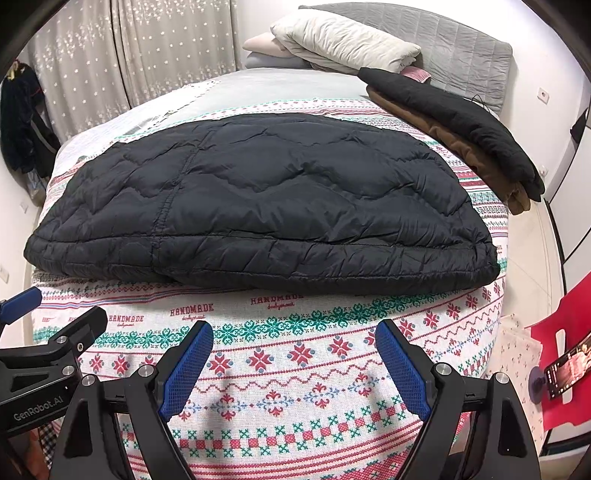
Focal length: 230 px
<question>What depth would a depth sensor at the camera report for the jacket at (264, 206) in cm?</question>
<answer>approx. 16.8 cm</answer>
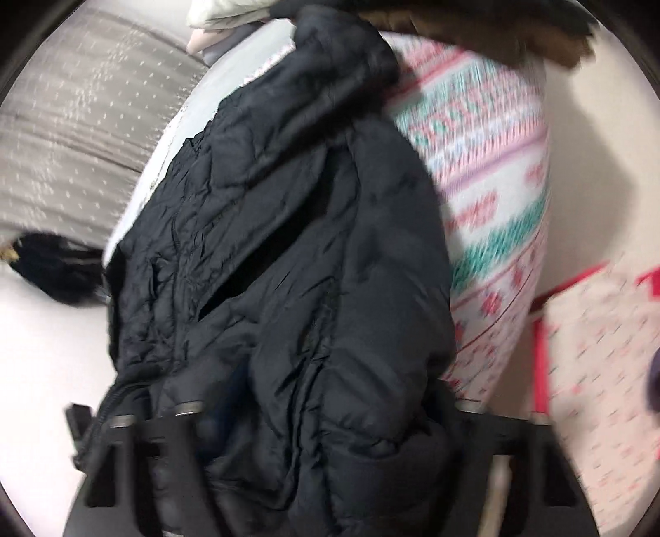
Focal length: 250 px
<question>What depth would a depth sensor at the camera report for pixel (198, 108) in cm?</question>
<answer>approx. 63.9 cm</answer>
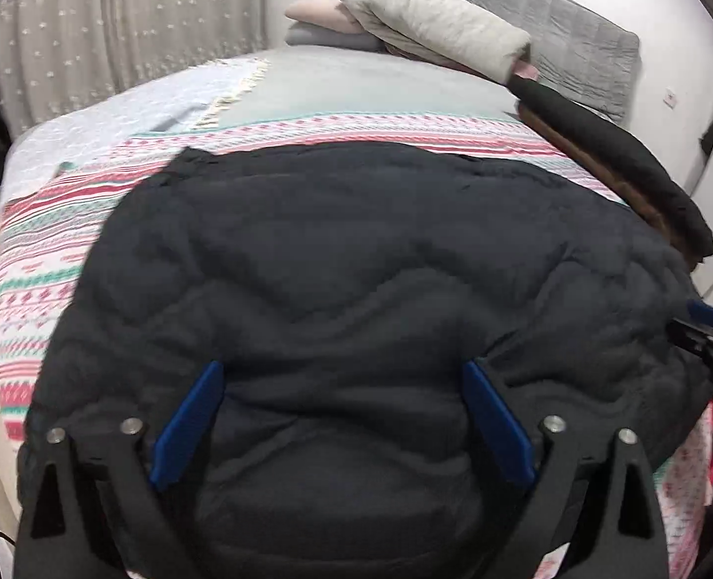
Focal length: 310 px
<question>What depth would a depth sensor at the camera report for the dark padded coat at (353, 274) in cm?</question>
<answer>approx. 12.1 cm</answer>
